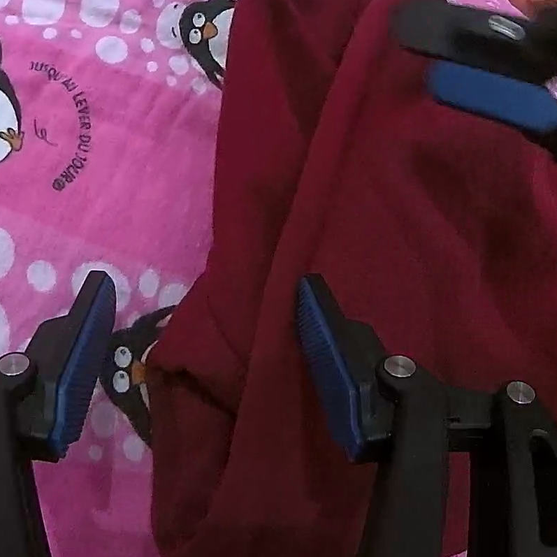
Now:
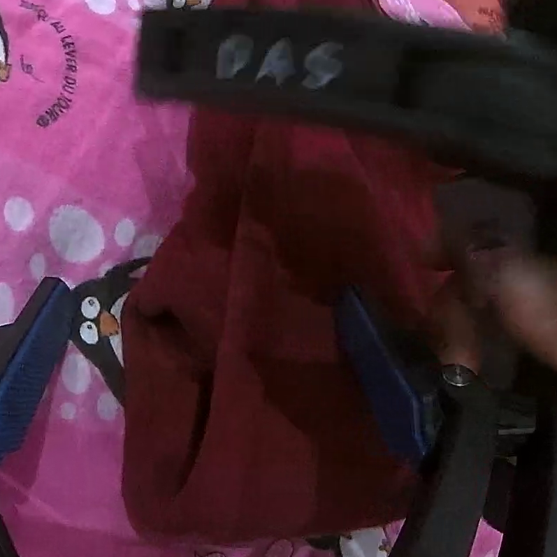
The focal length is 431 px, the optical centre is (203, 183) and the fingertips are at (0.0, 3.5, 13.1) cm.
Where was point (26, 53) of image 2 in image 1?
[39, 117]
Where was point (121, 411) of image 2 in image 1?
[148, 452]
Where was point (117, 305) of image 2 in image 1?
[146, 353]
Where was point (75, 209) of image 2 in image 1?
[98, 265]
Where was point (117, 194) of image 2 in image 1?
[139, 247]
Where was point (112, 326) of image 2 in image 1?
[142, 374]
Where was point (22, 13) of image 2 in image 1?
[32, 76]
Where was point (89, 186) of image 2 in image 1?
[110, 242]
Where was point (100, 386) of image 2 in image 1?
[127, 430]
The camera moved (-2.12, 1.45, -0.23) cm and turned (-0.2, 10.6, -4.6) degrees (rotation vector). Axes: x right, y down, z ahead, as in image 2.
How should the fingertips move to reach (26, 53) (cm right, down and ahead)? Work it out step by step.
In image 1: (39, 117)
Lens distortion: significant, but it mostly cancels in the depth
Without the rotation = (39, 117) rotated by (0.2, -10.6, 4.6) degrees = (-54, 92)
Disparity in x = -54 - 26 = -80 px
Pixels from centre = -54 - 203 = -257 px
Depth = (focal length * move right - pixels from centre * move ahead) / disparity = (431 * (-2.12) - (-257) * (-0.23)) / (-80) = (-913.72 - 59.11) / (-80) = -972.83 / (-80) = 12.2 cm
Right of the camera ~ -5.5 cm
Down from the camera ~ -4.0 cm
Offset = (right, down, depth) - fingertips = (-5.5, -4.0, 12.2) - (0.0, 3.5, 13.1) = (-5.5, -7.5, -0.9) cm
Between the fingers? no
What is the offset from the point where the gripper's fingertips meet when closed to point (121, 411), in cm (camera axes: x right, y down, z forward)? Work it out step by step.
In image 1: (148, 452)
Lens distortion: significant, but it mostly cancels in the depth
Without the rotation = (148, 452) rotated by (0.2, -10.6, 4.6) degrees = (41, 454)
Disparity in x = 41 - 121 = -80 px
Pixels from centre = 41 - 203 = -162 px
Depth = (focal length * move right - pixels from centre * move ahead) / disparity = (431 * (-2.12) - (-162) * (-0.23)) / (-80) = (-913.72 - 37.26) / (-80) = -950.98 / (-80) = 11.9 cm
Right of the camera ~ -2.6 cm
Down from the camera ~ 7.1 cm
Offset = (right, down, depth) - fingertips = (-2.6, 7.1, 11.9) - (0.0, 3.5, 13.1) = (-2.6, 3.6, -1.2) cm
Between the fingers? no
